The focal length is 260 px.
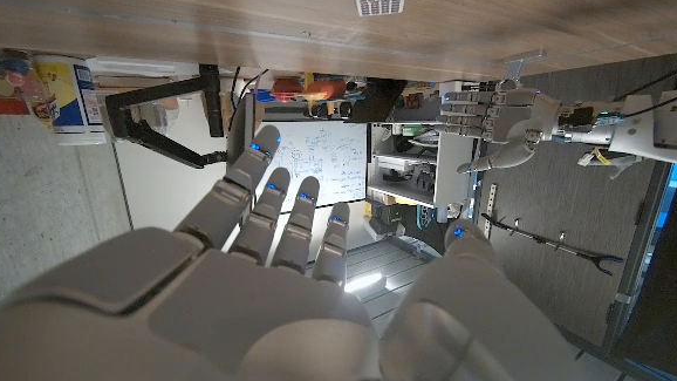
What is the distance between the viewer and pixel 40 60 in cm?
67.2

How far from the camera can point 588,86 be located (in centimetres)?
167.4

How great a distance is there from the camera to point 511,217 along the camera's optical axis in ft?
7.004

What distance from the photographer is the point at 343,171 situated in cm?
252.3

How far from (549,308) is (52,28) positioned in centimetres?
274.1

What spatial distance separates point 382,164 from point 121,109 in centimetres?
226.0

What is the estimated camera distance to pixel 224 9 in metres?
0.341

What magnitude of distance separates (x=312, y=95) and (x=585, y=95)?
1871 millimetres

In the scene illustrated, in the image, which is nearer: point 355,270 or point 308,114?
point 308,114

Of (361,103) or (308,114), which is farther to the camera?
(361,103)

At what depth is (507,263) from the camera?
7.194 ft

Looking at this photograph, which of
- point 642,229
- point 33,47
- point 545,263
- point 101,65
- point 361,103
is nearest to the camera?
point 33,47

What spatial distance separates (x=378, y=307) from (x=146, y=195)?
211.0 centimetres

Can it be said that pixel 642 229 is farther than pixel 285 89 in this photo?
Yes

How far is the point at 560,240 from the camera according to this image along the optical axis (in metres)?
1.829

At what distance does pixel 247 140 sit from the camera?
72.0 centimetres

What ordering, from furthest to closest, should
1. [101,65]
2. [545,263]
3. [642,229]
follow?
[545,263] > [642,229] > [101,65]

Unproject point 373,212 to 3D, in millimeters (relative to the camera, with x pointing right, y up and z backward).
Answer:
(389, -239, -2937)

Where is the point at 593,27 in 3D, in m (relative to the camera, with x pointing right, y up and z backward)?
(0.419, 0.246, -0.444)

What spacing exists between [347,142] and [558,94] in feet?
5.148

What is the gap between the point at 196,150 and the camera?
2265mm

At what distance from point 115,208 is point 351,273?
2.042m

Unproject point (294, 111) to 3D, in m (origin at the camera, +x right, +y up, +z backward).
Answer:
(-0.372, 0.605, -2.213)
